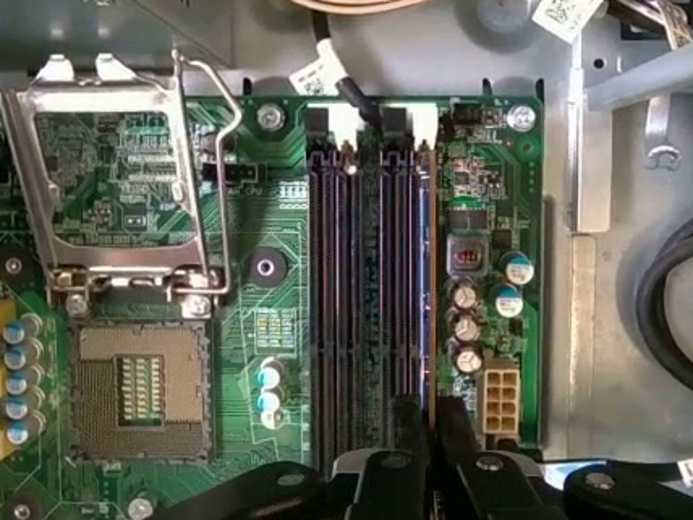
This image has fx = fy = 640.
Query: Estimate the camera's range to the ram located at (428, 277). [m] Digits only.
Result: 0.174
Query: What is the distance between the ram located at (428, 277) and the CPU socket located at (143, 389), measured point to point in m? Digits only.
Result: 0.091
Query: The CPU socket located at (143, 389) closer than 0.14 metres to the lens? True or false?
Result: false
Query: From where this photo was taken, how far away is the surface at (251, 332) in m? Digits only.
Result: 0.192
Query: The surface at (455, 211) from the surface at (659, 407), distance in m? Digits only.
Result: 0.094
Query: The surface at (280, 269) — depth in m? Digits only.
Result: 0.188
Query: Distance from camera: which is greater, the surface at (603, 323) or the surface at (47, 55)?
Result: surface at (603, 323)
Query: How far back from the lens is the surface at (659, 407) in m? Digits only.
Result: 0.201
